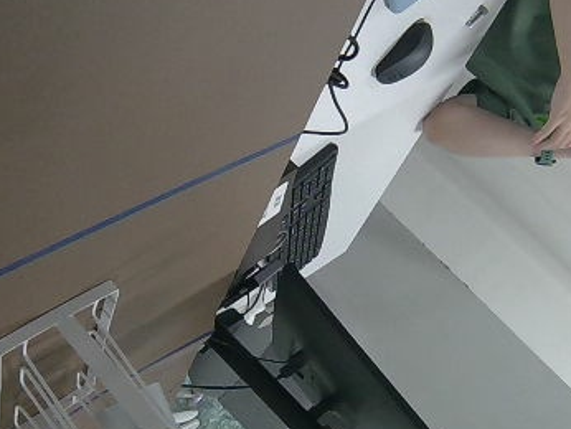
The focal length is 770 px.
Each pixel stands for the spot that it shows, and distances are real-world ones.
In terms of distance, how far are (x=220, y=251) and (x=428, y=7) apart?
49.0 centimetres

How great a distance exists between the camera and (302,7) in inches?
25.54

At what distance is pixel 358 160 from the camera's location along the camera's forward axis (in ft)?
4.644

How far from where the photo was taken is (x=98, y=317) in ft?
2.622

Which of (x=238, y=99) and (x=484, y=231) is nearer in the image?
(x=238, y=99)

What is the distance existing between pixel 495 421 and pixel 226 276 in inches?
70.94

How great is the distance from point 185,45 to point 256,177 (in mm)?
287

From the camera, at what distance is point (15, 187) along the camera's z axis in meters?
0.541

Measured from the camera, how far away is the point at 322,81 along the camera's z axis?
78.1 cm

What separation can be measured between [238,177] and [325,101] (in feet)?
1.123

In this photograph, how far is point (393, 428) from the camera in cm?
104.4

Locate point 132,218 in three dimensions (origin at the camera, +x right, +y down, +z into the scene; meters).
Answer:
(-0.137, 0.004, 0.699)

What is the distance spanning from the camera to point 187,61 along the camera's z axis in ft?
1.917

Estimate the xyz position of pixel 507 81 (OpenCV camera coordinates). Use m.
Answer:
(0.430, -0.257, 1.500)

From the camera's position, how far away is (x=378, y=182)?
5.320 ft

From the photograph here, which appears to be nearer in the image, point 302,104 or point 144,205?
point 144,205

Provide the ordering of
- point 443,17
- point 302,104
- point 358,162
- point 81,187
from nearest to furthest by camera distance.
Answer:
point 81,187, point 302,104, point 443,17, point 358,162

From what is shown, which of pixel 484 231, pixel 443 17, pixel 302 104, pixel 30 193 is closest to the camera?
pixel 30 193

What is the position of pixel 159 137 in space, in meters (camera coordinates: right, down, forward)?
(-0.102, -0.061, 0.633)

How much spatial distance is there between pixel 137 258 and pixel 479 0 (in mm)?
774

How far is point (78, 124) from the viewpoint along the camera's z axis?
54.2 centimetres

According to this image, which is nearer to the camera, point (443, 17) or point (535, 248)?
point (443, 17)

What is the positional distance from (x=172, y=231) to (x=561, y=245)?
6.778 ft
